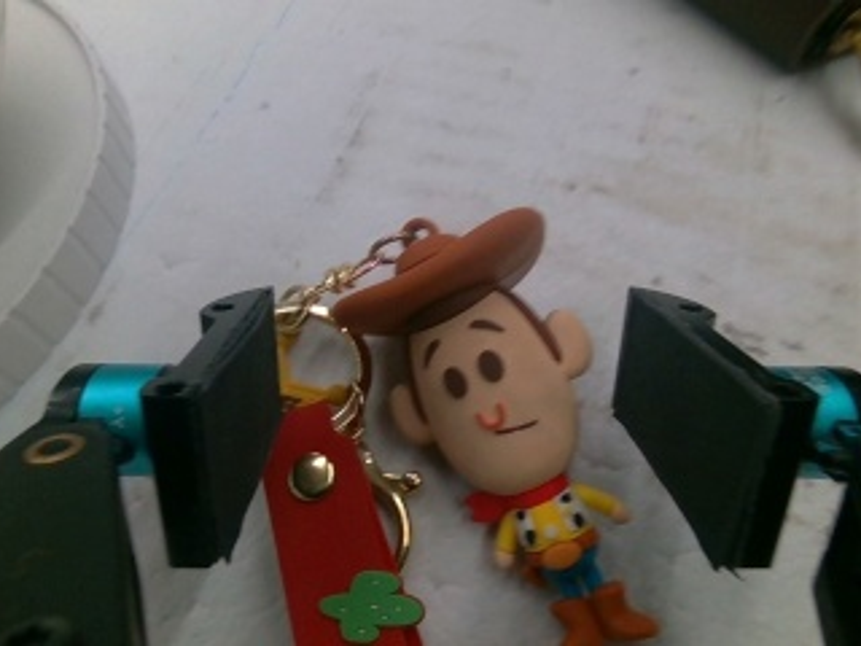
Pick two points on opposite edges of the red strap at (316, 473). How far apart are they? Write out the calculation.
Physical span ~ 2.9 cm
Endpoints: (302, 407), (342, 591)
Span in pixels = sqrt((342 - 302)**2 + (591 - 407)**2) = 188 px
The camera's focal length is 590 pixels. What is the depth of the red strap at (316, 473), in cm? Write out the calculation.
Depth = focal length * physical span / span in pixels = 590 * 2.9 / 188 = 9.1 cm
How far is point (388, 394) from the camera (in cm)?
11.6
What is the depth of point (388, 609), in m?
0.089
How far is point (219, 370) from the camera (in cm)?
7.1
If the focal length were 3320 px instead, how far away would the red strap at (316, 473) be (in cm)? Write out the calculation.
Depth = focal length * physical span / span in pixels = 3320 * 2.9 / 188 = 51.2 cm
